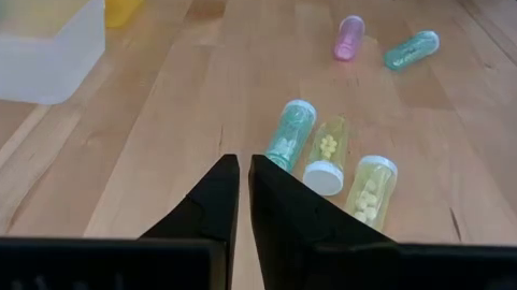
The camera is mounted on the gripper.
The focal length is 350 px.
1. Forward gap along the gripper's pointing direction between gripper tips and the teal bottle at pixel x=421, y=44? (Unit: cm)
28.0
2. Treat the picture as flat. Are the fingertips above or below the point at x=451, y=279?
above
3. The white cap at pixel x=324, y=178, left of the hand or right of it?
right
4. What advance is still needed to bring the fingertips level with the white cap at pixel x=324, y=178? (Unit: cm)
11.4
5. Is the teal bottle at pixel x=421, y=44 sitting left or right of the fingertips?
right
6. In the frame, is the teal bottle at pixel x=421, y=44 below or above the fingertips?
above
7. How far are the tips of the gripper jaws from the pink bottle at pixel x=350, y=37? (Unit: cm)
33.1
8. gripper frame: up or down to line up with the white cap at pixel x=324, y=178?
down
